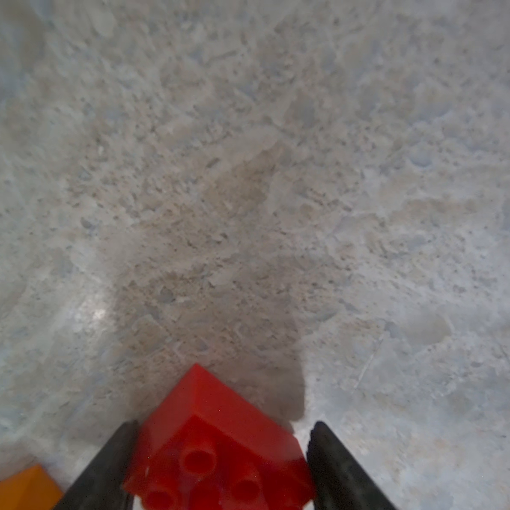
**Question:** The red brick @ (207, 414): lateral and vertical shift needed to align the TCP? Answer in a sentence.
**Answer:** Slide 0.2in to the left and 1.0in up.

